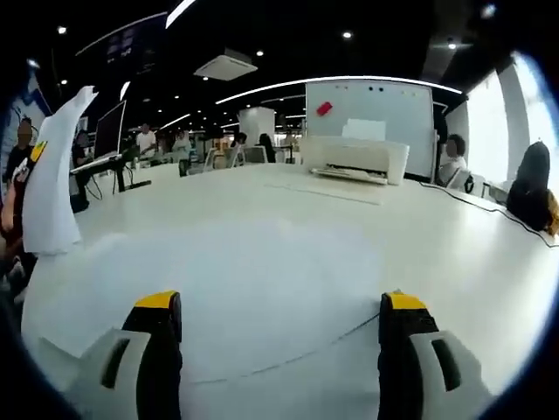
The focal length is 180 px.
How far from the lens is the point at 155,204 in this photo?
13.34 inches

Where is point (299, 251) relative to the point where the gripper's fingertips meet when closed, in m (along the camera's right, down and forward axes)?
(0.008, -0.016, 0.055)

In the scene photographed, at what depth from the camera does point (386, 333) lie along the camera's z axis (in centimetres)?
6.2

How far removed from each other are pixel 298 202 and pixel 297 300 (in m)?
0.236

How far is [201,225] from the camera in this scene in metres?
0.240

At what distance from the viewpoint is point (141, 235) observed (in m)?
0.201

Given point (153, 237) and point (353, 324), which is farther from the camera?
point (153, 237)

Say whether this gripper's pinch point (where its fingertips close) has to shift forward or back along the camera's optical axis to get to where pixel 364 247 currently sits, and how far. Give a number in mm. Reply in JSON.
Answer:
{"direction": "forward", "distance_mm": 57}

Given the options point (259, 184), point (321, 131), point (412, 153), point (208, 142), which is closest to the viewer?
point (259, 184)

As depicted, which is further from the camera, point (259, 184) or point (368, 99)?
point (368, 99)

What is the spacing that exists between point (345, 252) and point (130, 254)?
24.1 centimetres

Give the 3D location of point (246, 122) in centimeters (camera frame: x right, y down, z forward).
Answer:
(-108.3, -293.4, 540.2)

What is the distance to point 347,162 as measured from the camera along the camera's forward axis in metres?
0.652

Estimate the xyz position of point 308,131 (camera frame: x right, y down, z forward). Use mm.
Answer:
(200, -564, 1190)

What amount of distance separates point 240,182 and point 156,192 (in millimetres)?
263

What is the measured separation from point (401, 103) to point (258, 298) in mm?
1246

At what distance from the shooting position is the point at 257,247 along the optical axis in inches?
7.50

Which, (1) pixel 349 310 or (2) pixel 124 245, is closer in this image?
(1) pixel 349 310

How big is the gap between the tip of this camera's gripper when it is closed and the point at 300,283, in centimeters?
1.0

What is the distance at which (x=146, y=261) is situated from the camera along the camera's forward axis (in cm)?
15.0

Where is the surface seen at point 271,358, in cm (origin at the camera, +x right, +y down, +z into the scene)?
(-0.5, 7.8, 7.6)

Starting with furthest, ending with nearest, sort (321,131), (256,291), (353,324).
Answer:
(321,131)
(256,291)
(353,324)

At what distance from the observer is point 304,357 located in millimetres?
76

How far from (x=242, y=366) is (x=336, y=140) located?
26.51 inches

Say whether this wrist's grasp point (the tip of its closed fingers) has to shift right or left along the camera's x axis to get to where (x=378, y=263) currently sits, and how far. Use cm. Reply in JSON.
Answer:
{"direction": "right", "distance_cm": 8.3}

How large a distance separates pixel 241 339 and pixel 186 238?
154 mm

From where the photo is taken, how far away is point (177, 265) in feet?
0.495
